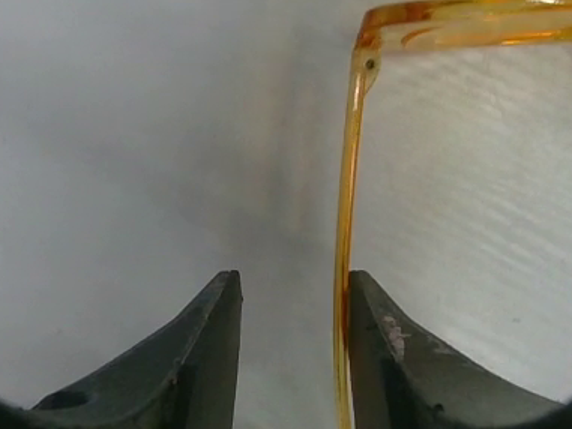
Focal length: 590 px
Q1. How far away from the viewer does the spot at x=111, y=21 sit? (Unit: cm)
A1. Close to 15.1 centimetres.

Q2. Find the distance between the spot at x=379, y=32 and the camera. (Unit: cm)
A2. I'd estimate 14.4 centimetres.

Q3. How far does the spot at x=379, y=32 sit from the spot at x=305, y=83? (Unit: cm)
A3. I'd say 2.2 centimetres.

Q4. How far off is the spot at x=409, y=21 from whoever took this picture? (Unit: cm)
A4. Roughly 14.3 centimetres from the viewpoint.

Q5. At what distance from the camera does the spot at x=569, y=201 appear? (Unit: cm)
A5. The camera is 14.7 centimetres from the spot at x=569, y=201.

Q6. Depth estimate for the spot at x=305, y=83, please. (Unit: cm)
A6. I'd say 14.9 centimetres.

Q7. For this image, determine the depth of the spot at x=191, y=141. (Unit: cm)
A7. It's roughly 15.5 centimetres from the lens.

